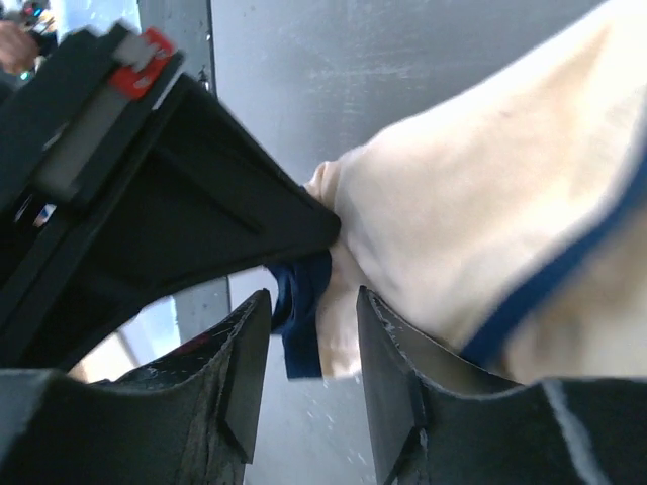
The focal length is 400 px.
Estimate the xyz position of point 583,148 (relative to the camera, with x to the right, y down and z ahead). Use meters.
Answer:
(0.055, -0.021, 0.082)

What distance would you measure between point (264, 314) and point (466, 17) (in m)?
0.107

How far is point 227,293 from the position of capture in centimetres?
28.7

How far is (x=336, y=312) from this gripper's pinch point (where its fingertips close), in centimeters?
1.9

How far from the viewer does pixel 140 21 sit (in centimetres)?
30.4

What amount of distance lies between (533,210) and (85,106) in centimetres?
10.4

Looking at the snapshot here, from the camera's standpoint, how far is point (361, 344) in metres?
0.139

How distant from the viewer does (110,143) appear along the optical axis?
3.57 inches

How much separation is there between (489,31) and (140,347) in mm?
609

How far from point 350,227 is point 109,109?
0.283 feet

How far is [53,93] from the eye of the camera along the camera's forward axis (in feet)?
0.270

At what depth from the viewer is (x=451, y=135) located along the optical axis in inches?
3.96

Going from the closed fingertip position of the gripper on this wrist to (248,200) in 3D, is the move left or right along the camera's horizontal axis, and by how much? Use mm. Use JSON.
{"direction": "left", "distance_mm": 22}

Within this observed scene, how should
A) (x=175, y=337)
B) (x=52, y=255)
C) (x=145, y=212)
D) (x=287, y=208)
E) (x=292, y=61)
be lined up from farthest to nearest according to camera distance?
(x=175, y=337) → (x=292, y=61) → (x=287, y=208) → (x=145, y=212) → (x=52, y=255)

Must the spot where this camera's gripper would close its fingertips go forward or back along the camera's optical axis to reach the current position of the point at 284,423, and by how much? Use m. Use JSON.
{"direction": "forward", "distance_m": 0.107}

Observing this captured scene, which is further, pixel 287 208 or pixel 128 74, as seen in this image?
pixel 287 208

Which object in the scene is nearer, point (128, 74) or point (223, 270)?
point (128, 74)

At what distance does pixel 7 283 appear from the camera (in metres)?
0.083

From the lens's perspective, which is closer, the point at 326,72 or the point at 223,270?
the point at 223,270

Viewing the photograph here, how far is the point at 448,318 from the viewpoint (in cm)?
10.9

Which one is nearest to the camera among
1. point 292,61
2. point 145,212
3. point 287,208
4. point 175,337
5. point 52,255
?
point 52,255

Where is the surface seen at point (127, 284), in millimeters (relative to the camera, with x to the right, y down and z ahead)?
(-52, 10, 104)

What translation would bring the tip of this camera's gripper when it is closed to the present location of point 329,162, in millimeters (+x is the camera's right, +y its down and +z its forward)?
(6, -55, 17)

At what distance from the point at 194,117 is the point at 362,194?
57 mm

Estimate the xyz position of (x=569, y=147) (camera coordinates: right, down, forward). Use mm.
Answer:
(53, -21, 84)

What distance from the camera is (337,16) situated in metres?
0.148

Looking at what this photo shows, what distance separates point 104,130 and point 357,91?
9.0 centimetres
